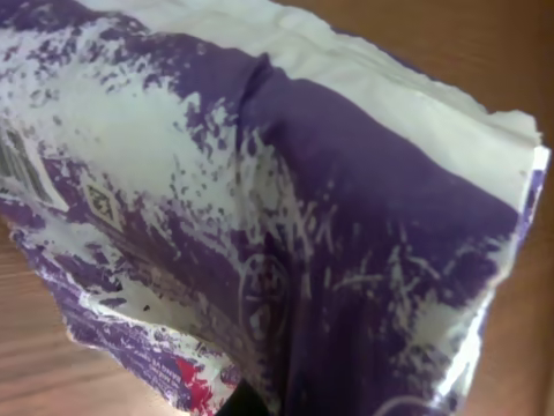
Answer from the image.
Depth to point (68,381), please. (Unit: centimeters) 18.5 centimetres
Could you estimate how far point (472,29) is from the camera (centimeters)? 29.7 centimetres
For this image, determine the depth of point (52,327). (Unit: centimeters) 17.7 centimetres
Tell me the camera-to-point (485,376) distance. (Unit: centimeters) 41.0 centimetres
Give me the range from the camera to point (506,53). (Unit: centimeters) 32.7 centimetres
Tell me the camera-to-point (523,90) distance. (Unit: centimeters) 35.2 centimetres
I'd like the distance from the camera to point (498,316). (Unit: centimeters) 40.1 centimetres
